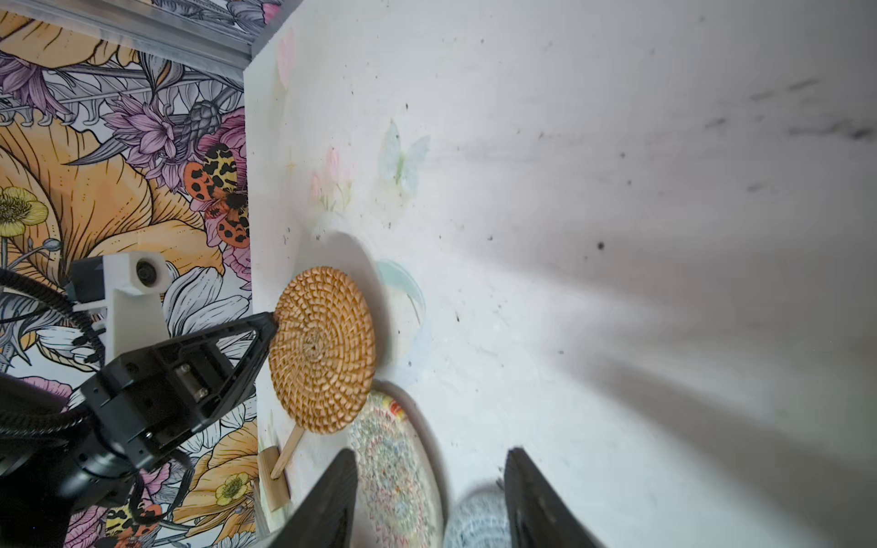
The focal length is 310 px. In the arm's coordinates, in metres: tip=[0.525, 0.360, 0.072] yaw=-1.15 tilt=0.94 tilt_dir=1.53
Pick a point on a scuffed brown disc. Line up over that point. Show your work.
Scuffed brown disc: at (324, 339)
Where the gripper would land: (521, 412)
Error right in the picture ≈ -0.136 m
Error up in the picture ≈ 0.007 m
Picture right, in the arm's axes = (cos(yaw), sin(yaw)) = (cos(-1.15), sin(-1.15)) = (0.408, -0.913)
Picture up, in the arm's axes = (-sin(yaw), cos(yaw)) = (0.913, 0.408)
Move = error right × picture right + error up × picture up = -0.136 × (0.408, -0.913) + 0.007 × (0.913, 0.408) = (-0.049, 0.127) m
Goal = tip + move = (0.525, 0.360) + (-0.049, 0.127) = (0.476, 0.487) m
Length of the move = √((-0.049)² + 0.127²) = 0.136 m
Lined up to begin with (within 0.02 m)? 0.136 ≥ 0.02, so no
